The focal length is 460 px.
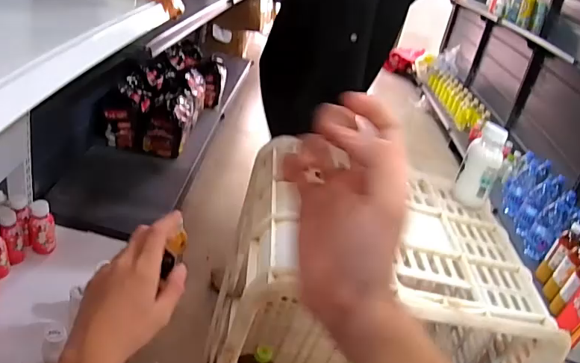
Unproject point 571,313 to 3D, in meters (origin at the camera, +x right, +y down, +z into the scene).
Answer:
(0.895, 0.364, 1.188)

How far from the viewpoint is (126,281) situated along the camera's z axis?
1.223ft

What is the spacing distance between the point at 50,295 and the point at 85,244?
0.622 ft

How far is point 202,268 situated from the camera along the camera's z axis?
3.903 feet

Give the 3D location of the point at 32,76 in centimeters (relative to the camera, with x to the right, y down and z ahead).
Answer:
(-22.9, -10.2, 36.5)

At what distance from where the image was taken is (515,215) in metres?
1.706

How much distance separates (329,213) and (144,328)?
0.199 m

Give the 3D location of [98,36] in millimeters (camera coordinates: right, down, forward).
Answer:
(-224, -183, 505)

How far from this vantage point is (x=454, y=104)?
8.514ft

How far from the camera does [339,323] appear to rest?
27.2 centimetres

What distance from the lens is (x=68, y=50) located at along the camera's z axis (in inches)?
17.04

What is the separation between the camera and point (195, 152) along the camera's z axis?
56.78 inches

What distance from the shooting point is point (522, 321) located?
17.81 inches

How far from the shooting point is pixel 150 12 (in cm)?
65.1
